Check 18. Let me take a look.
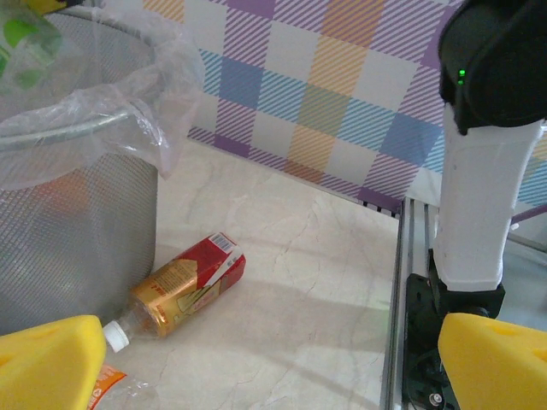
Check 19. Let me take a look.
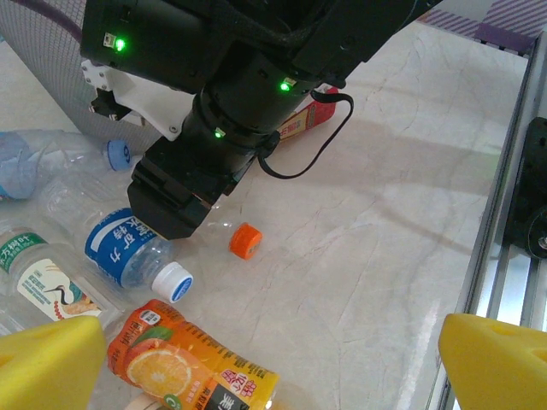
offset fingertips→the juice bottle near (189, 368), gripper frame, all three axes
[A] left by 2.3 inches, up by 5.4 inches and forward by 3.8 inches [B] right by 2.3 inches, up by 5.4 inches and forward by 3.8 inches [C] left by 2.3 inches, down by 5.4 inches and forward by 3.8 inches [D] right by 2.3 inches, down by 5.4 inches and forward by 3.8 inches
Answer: C
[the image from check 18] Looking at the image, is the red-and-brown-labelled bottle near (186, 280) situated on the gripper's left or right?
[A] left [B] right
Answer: A
